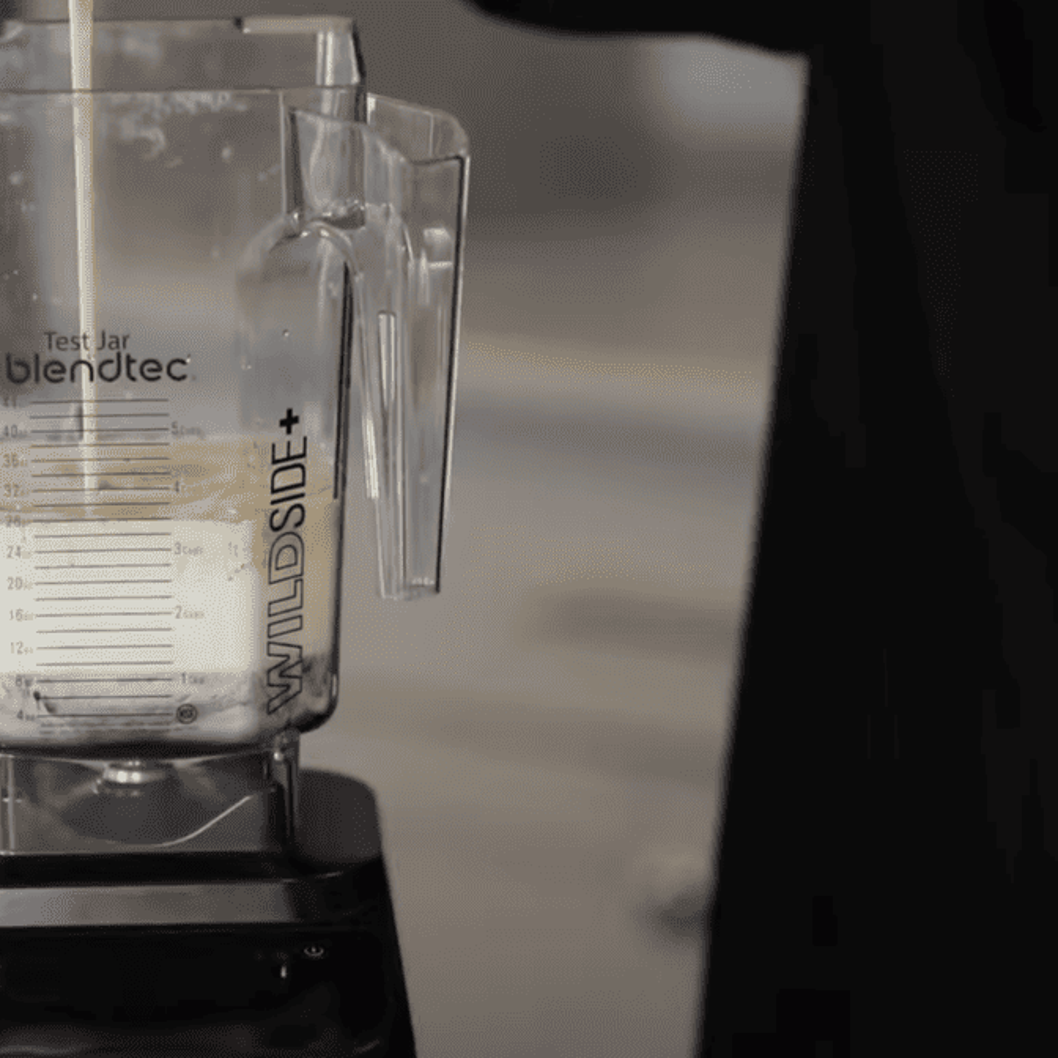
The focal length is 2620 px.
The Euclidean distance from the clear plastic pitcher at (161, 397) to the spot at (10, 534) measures 6 cm.
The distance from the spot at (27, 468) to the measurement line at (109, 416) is 3 cm.
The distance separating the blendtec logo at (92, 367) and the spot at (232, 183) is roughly 6 cm.
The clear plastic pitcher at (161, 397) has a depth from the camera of 73 cm.
